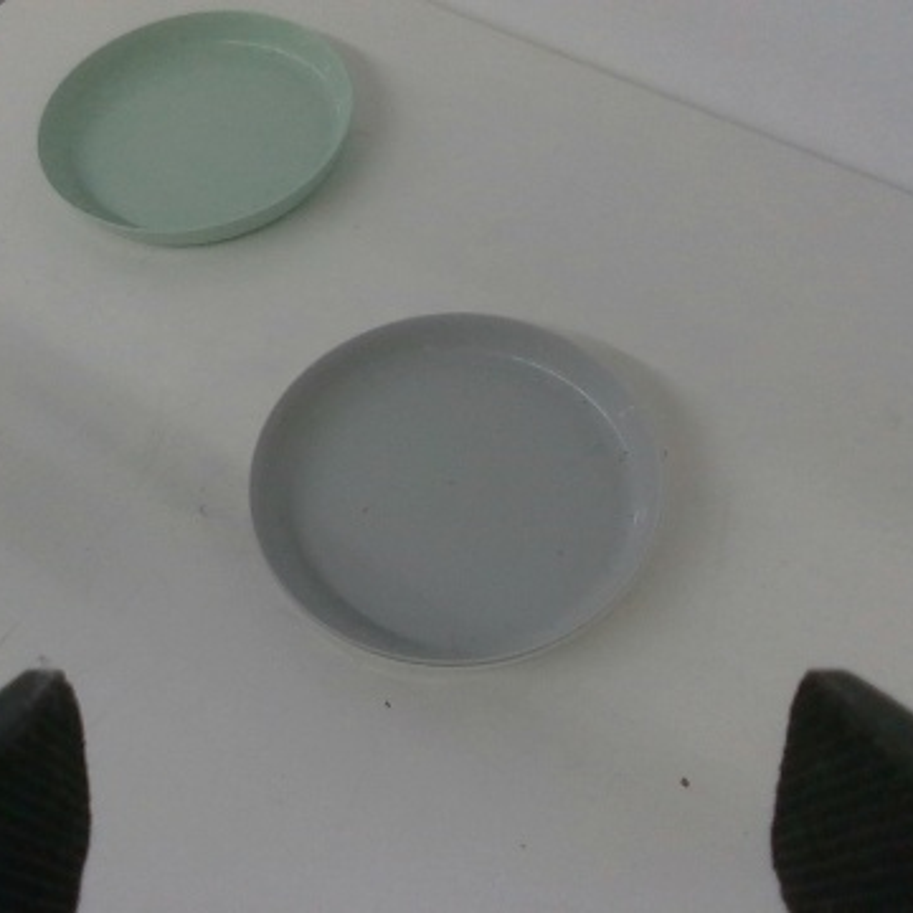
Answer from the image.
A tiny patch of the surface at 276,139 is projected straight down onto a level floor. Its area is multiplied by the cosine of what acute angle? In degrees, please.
0°.
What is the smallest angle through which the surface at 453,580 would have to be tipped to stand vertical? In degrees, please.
90°.
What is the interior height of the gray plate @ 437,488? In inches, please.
0.5 in.
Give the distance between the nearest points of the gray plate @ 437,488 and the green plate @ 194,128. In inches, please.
4.1 in.
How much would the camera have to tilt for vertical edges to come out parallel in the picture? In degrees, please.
56°.
